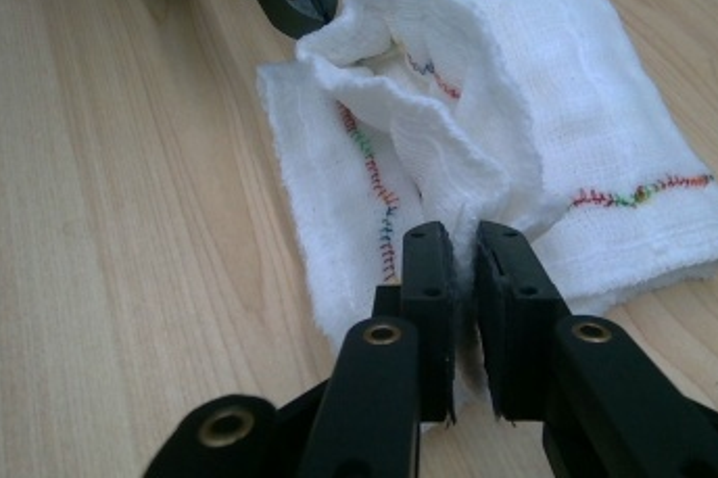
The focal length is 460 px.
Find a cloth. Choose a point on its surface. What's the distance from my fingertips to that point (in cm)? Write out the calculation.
Where the fingertips would meet: at (458, 253), depth ≈ 11.2 cm
Cloth: at (464, 107), depth ≈ 12.7 cm
Ahead = object depth − fingertip depth = 12.7 − 11.2 = 1.5 cm
Right of the fingertips ≈ 0.3 cm
Down from the fingertips ≈ -4.0 cm
Distance = √(ahead² + right² + down²) = √(1.5² + 0.3² + (-4.0)²) = 4.3 cm
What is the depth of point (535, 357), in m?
0.07
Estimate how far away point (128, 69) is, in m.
0.18
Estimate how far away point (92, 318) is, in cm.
13.1
